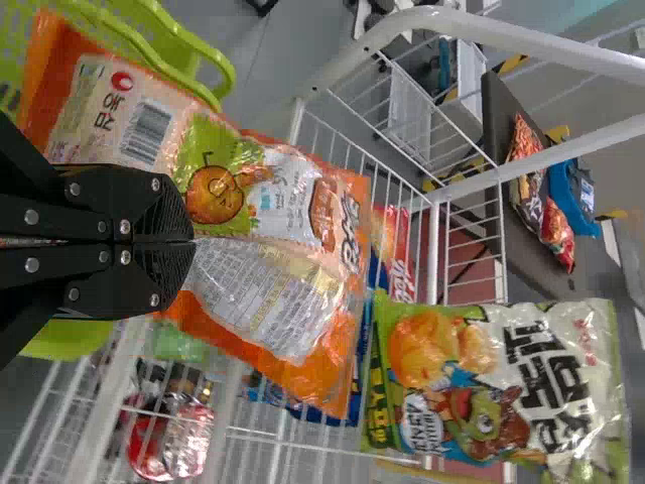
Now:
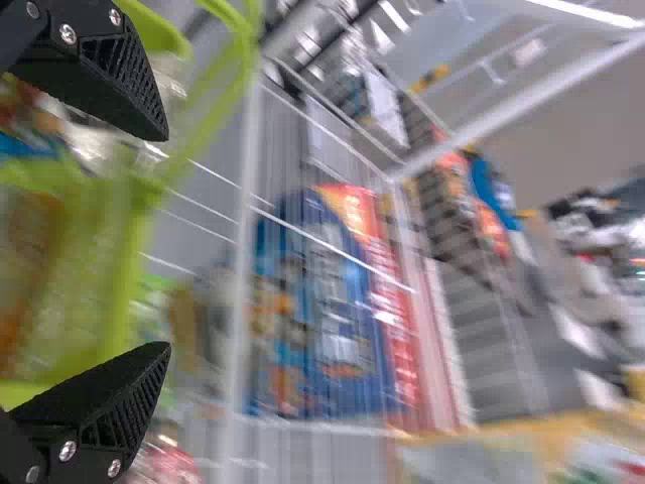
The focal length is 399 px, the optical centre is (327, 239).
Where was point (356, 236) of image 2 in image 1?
[381, 259]
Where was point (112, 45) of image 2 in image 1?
moved
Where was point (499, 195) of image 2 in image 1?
[580, 196]
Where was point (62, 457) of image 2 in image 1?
on the gripper
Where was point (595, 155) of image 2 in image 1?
out of view
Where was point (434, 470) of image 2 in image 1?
out of view
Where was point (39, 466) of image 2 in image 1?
on the gripper
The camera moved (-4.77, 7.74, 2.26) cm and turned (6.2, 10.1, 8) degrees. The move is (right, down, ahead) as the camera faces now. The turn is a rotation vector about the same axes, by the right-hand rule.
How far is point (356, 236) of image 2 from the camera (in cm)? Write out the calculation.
In image 1: (381, 259)
Lens distortion: small
Without the rotation = (381, 259) rotated by (-6.2, -10.1, -8) degrees = (316, 299)
Shift in y = 299 - 236 = 63 px
Pixels from centre = 299 - 239 = 60 px
Depth = (focal length * move down - pixels from centre * move ahead) / shift = (399 * 7.74 - 60 * 2.26) / 63 = (3088.26 - 135.6) / 63 = 2952.66 / 63 = 46.9 cm
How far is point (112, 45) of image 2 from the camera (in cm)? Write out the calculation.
In image 1: it moved, so can't triangulate
Estimated depth ~ 11.8 cm
